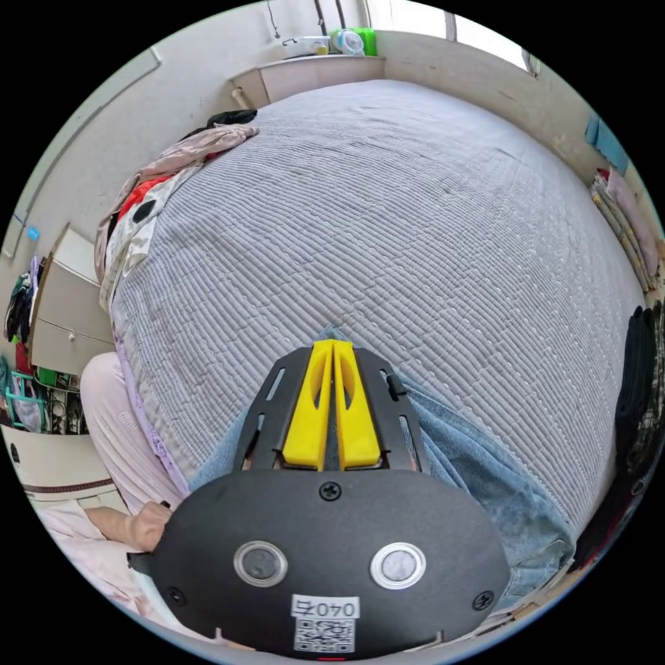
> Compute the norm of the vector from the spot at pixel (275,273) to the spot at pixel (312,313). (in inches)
Approximately 2.4 inches.
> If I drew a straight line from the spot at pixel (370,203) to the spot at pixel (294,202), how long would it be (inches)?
About 3.8 inches.
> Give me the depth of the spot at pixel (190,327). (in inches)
I'd estimate 7.1 inches.
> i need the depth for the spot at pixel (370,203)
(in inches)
Approximately 7.8 inches.
